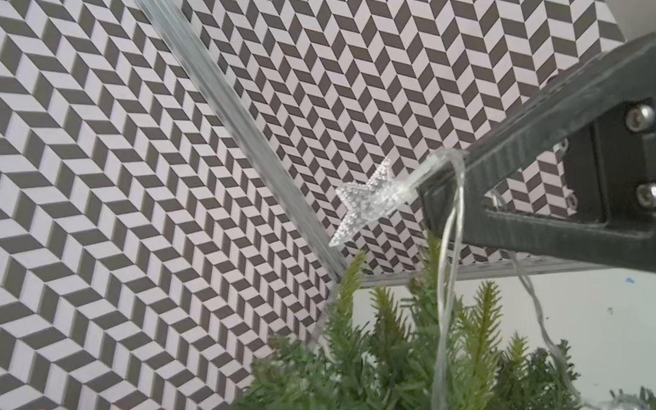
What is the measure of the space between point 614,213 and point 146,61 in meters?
0.58

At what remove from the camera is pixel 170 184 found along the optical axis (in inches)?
22.43

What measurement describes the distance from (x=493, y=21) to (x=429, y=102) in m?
0.13

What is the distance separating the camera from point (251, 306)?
679 millimetres

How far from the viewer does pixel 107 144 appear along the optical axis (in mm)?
504

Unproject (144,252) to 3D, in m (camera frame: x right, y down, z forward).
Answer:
(-0.232, 0.056, 0.534)

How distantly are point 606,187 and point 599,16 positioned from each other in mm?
399

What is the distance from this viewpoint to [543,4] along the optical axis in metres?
0.41

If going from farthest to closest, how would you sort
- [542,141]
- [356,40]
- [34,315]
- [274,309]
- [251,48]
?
[274,309] → [251,48] → [356,40] → [34,315] → [542,141]

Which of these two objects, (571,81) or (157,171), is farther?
(157,171)

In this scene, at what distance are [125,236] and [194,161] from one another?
144mm

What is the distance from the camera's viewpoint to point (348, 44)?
0.54 metres

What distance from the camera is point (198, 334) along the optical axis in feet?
1.95

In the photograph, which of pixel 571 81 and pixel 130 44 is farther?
pixel 130 44

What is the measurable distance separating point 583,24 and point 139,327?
62.1 centimetres

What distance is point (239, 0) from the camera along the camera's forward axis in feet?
1.82

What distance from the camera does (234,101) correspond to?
2.139ft

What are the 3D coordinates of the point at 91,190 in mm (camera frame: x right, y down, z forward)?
(-273, -18, 486)

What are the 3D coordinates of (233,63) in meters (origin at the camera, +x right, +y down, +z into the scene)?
(-0.147, -0.212, 0.633)

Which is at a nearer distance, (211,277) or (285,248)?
(211,277)

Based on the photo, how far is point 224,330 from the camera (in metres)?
0.63

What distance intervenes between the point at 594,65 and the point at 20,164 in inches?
20.04

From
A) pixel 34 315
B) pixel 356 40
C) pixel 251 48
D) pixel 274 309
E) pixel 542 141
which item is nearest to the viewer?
pixel 542 141
